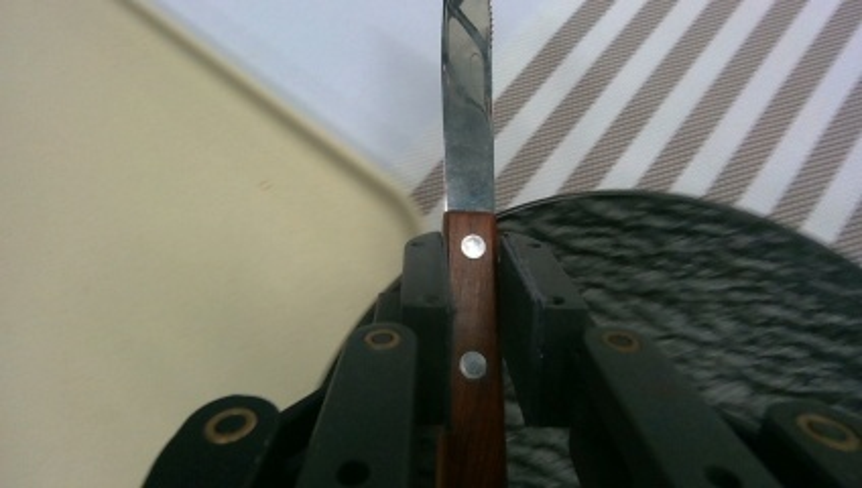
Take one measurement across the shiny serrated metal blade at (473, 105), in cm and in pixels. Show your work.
Real span ~ 1.2 cm
Opposite edges: (444, 106), (491, 105)
Apparent span = sqrt((491 - 444)**2 + (106 - 105)**2) = 47 px
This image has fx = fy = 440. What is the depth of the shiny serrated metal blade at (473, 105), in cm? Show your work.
Distance from the camera = focal length * real span / apparent span = 440 * 1.2 / 47 = 11.2 cm
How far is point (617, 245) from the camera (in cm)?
14.7
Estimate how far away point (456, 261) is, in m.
0.10
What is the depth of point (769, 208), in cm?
16.8
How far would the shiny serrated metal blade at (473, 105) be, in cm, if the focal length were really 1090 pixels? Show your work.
Distance from the camera = focal length * real span / apparent span = 1090 * 1.2 / 47 = 27.8 cm
